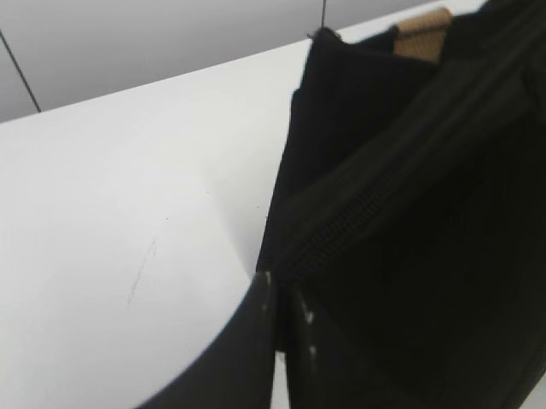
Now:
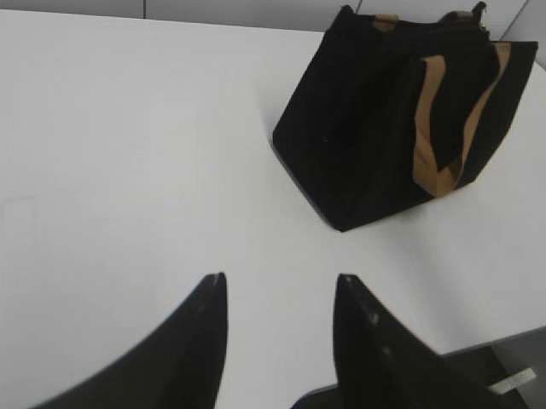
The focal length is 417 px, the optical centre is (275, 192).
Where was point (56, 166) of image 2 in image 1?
out of view
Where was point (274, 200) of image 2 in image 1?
out of view
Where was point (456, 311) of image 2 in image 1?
out of view
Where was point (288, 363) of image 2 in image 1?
out of view
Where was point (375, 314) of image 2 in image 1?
on the gripper
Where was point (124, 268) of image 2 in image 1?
out of view
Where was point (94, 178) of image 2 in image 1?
out of view
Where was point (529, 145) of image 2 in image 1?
out of view
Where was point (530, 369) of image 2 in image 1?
out of view
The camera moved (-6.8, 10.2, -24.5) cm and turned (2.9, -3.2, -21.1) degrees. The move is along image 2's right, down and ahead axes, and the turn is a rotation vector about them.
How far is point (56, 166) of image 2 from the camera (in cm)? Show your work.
Match in image 1: out of view, so can't triangulate
Depth by eye ~ 42.9 cm
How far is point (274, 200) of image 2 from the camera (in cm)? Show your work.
Match in image 1: out of view, so can't triangulate
Depth by eye ~ 46.9 cm
